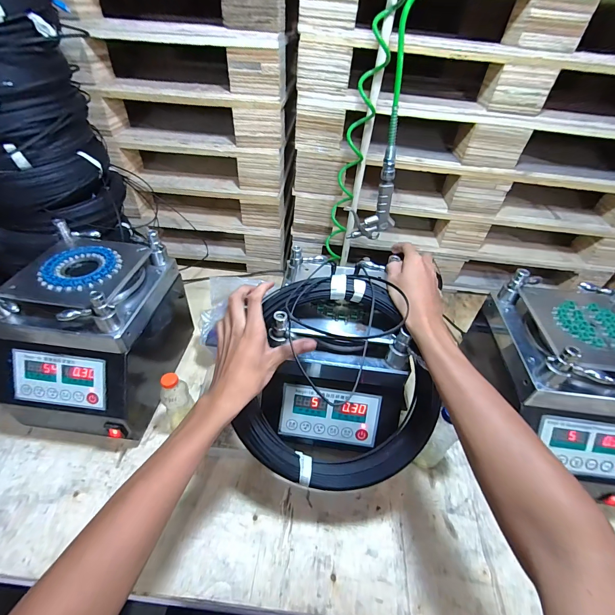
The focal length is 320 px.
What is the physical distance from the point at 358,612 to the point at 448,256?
0.885 m

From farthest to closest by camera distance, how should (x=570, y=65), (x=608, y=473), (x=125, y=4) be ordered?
(x=125, y=4) → (x=570, y=65) → (x=608, y=473)

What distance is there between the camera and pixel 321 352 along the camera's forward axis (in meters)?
0.478

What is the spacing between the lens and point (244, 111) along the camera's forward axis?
0.799 m

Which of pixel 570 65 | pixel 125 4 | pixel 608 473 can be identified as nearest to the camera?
pixel 608 473

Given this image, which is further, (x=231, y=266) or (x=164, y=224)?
(x=231, y=266)

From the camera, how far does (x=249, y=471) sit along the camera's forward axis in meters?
0.574

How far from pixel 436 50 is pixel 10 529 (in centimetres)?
117.1

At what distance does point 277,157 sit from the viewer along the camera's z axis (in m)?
0.866

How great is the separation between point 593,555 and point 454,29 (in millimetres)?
1298

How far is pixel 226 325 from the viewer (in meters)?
0.439

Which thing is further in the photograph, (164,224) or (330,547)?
(164,224)

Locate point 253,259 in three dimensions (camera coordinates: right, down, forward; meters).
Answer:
(-0.189, -0.169, 1.118)

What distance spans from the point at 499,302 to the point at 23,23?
3.221 feet

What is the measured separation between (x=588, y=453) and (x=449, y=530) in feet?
0.808

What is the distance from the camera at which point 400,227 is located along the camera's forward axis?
1.052 meters

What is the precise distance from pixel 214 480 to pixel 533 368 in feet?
1.795

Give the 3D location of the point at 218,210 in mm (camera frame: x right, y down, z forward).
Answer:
(-293, -321, 1056)

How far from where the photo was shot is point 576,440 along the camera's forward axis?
0.483 meters

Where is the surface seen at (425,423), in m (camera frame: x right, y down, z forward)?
(0.168, 0.164, 0.451)

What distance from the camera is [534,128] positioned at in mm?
762

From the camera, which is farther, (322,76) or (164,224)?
(164,224)

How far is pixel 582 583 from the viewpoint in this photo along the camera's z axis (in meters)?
0.222
